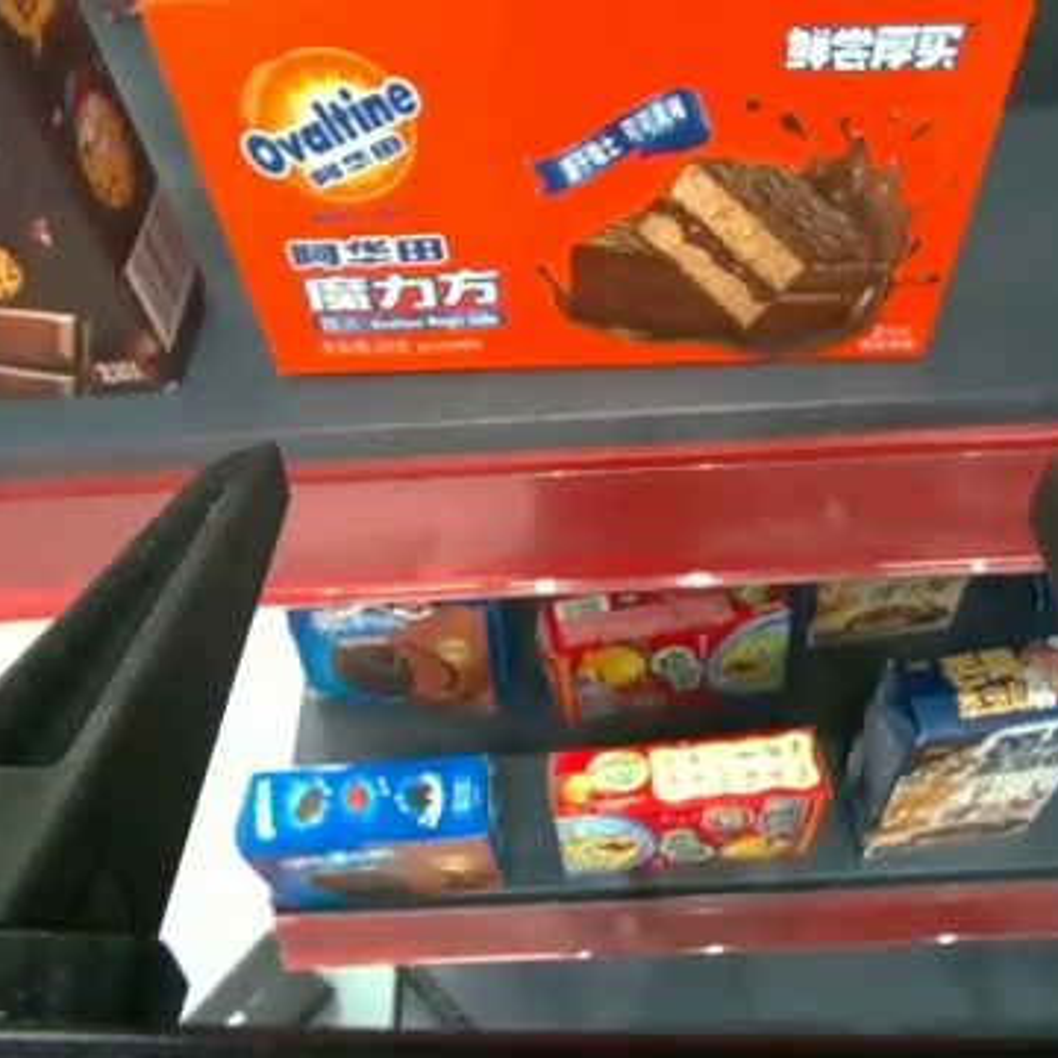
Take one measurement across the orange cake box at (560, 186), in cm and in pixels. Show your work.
Physical size: about 16.9 cm
Endpoints: (207, 186), (977, 186)
Apparent size = 977 - 207 = 770 px
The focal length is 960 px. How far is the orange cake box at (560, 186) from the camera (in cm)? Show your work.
Depth = focal length * physical size / apparent size = 960 * 16.9 / 770 = 21.1 cm
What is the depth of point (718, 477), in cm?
24.3
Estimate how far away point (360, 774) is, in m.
0.54
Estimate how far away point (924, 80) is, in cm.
19.0
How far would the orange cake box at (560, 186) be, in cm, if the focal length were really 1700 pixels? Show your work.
Depth = focal length * physical size / apparent size = 1700 * 16.9 / 770 = 37.3 cm
